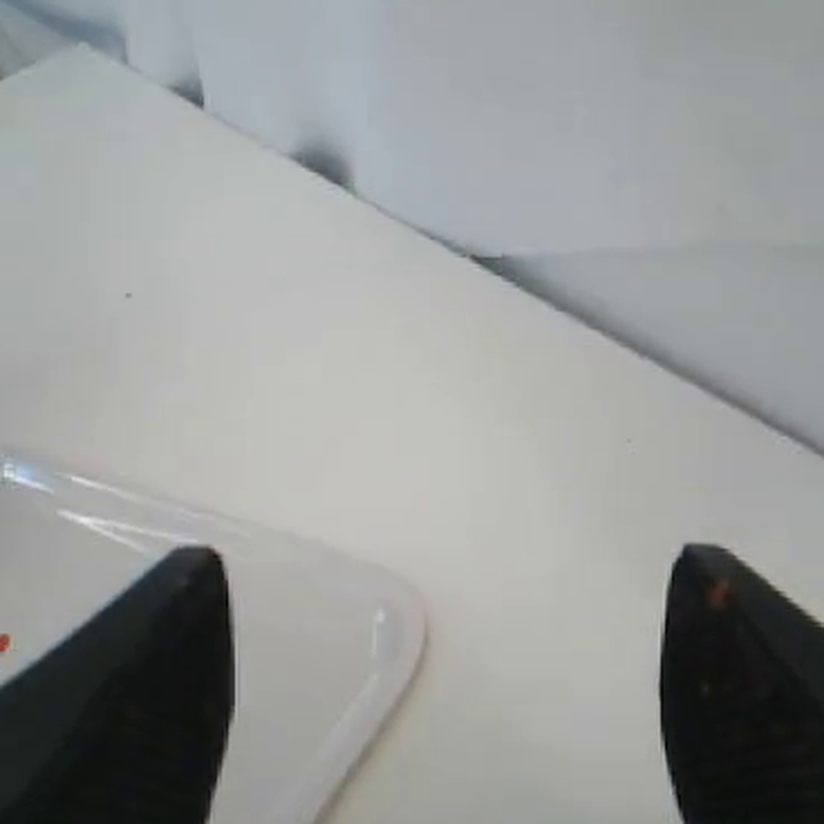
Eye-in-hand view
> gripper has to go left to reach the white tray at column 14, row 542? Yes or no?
Yes
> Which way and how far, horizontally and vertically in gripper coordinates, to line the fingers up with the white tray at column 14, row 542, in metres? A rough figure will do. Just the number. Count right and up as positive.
-0.16, -0.13
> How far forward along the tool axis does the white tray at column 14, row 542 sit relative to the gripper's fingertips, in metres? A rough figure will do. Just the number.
0.28
